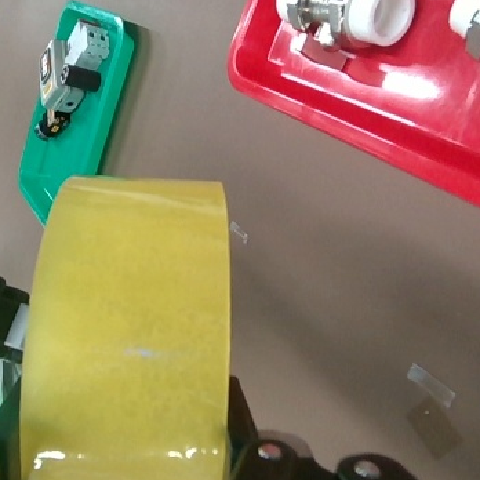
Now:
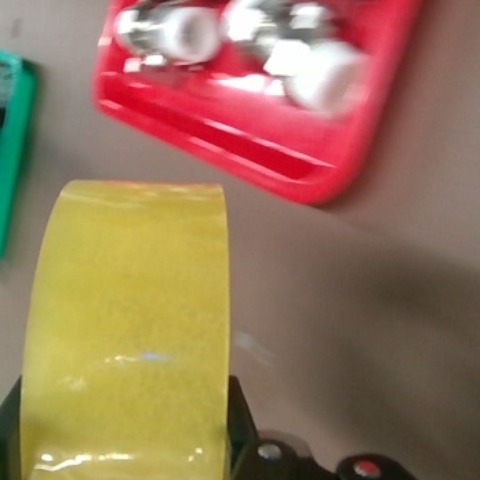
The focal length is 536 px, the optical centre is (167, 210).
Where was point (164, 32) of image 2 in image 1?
[346, 7]
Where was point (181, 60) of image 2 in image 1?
[360, 41]
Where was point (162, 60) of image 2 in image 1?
[331, 38]
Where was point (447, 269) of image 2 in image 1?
out of view
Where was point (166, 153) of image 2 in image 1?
[316, 145]
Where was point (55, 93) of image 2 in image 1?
[163, 61]
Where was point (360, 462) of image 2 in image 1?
on the gripper
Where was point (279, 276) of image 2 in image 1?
[477, 308]
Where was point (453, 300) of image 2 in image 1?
out of view
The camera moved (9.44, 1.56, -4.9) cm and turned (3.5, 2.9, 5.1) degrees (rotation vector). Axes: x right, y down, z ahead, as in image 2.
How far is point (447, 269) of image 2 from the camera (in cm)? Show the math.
Same point in image 1: out of view, so can't triangulate
Depth ≈ 27.3 cm
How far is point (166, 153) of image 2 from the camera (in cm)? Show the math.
Same point in image 1: (316, 145)
Lens distortion: small
Corrected for the turn = (316, 145) rotated by (-3.5, -2.9, -5.1) degrees = (282, 167)
Parallax in x = 282 − 166 = 116 px
Pixels from centre = 282 − 167 = 115 px
Depth = (focal length × move right − pixels from centre × move ahead) / parallax = (536 × 9.44 − 115 × (-4.9)) / 116 = (5059.84 − (-563.5)) / 116 = 5623.34 / 116 = 48.5 cm
